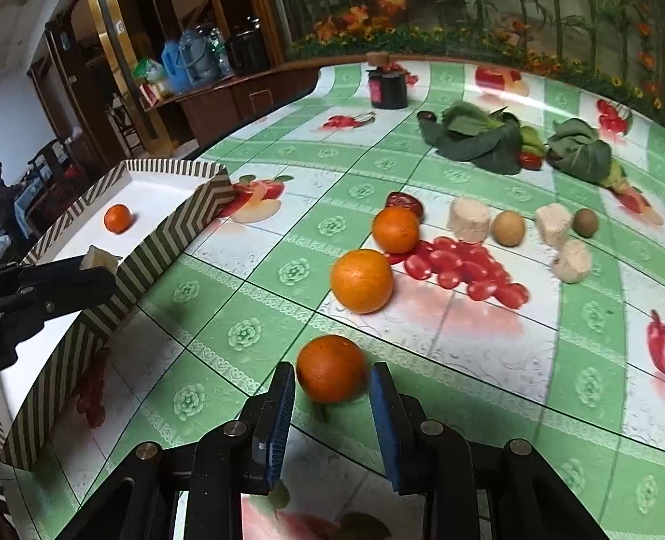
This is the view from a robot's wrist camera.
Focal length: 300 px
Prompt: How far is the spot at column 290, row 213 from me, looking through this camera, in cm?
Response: Looks like 23.9cm.

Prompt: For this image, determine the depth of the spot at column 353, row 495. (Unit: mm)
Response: Looks like 98mm.

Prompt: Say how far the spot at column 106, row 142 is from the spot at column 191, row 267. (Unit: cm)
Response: Straight line: 379.9cm.

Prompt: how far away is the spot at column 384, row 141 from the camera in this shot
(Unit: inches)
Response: About 12.3in from the camera.

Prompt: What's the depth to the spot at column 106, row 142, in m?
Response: The camera is 2.555m from the spot at column 106, row 142.

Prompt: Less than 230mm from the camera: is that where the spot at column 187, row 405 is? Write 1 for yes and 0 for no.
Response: 1

